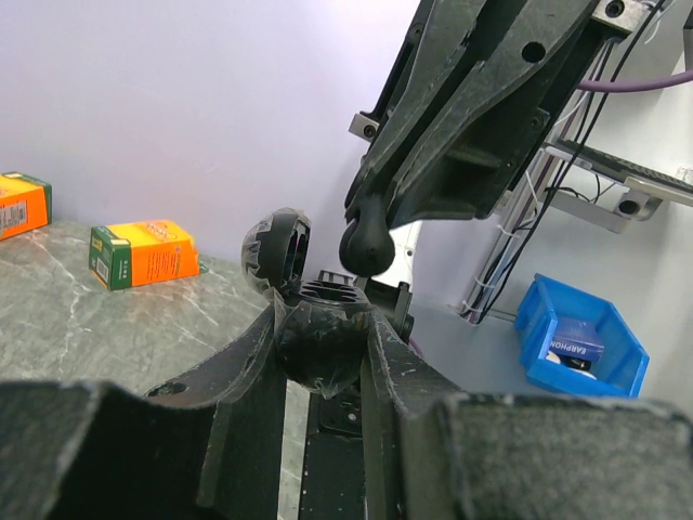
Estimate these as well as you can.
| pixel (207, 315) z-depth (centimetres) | 59.9 |
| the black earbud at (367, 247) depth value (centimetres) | 11.4 |
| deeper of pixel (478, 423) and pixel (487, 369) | pixel (487, 369) |
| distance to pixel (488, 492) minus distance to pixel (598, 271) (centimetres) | -79.4 |
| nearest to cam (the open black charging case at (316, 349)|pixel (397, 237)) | open black charging case at (316, 349) |
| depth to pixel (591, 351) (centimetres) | 73.8 |
